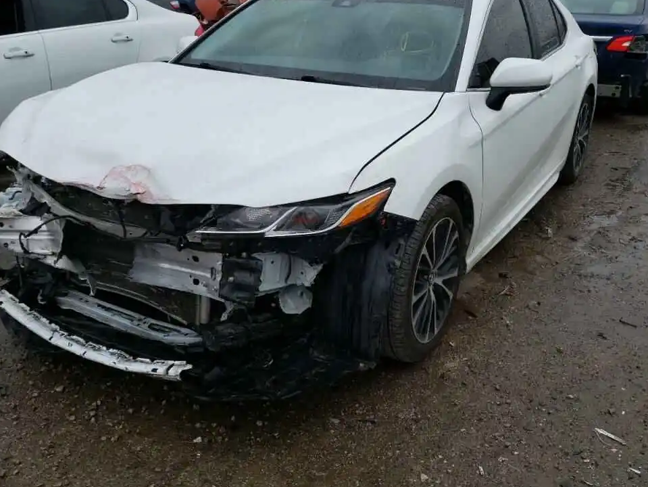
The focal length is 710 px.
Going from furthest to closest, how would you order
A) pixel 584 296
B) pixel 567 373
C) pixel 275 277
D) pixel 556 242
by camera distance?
1. pixel 556 242
2. pixel 584 296
3. pixel 567 373
4. pixel 275 277

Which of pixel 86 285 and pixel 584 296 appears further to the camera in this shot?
pixel 584 296

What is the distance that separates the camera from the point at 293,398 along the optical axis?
9.90 ft

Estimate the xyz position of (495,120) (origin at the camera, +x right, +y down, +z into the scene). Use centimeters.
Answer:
(84, -60, 342)

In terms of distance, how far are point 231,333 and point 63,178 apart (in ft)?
2.74

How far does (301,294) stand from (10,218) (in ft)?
3.98

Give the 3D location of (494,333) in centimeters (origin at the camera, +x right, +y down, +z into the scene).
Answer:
(87, 46, 359)

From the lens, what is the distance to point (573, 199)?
5560mm

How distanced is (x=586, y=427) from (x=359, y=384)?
96 cm

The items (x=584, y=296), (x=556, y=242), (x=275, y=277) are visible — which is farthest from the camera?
(x=556, y=242)

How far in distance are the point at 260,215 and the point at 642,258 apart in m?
3.08

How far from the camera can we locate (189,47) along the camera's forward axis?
159 inches

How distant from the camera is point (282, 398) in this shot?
105 inches

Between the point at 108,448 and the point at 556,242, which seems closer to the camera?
the point at 108,448

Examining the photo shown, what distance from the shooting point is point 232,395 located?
257cm

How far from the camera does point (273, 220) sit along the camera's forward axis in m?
2.41

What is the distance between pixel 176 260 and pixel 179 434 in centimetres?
72

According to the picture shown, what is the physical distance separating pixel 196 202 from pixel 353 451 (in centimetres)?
114

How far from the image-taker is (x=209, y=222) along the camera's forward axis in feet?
7.94

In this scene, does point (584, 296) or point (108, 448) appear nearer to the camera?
point (108, 448)

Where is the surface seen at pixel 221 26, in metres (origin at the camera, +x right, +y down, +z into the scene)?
(-0.60, -1.27, 4.14)

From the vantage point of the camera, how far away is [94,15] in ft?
19.3

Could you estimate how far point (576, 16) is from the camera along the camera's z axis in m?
7.88
